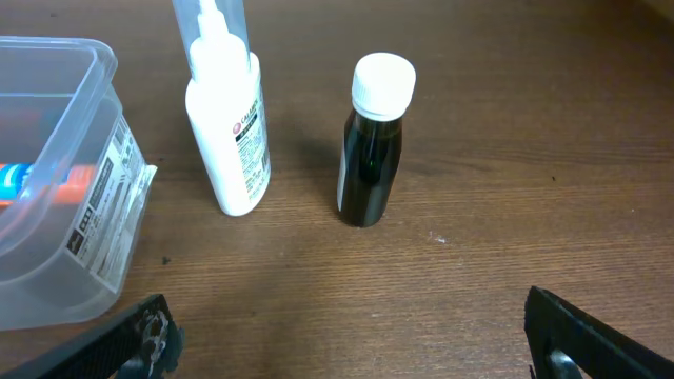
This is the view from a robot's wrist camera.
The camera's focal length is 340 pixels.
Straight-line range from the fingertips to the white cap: 108 mm.
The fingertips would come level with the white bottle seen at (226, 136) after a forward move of 101 mm.
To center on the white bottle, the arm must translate left.
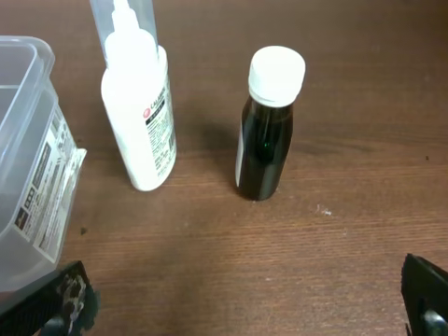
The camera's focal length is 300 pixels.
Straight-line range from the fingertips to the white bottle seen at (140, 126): 119 mm.
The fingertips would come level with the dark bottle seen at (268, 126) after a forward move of 103 mm.
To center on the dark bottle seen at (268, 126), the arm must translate right.
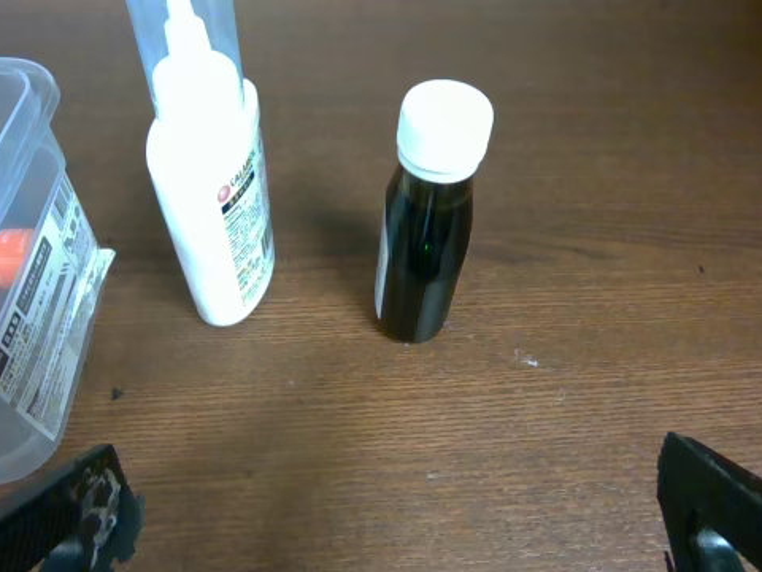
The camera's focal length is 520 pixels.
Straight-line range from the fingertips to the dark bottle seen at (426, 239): 108 mm.
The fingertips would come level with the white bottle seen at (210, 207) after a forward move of 102 mm.
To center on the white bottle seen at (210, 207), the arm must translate left.
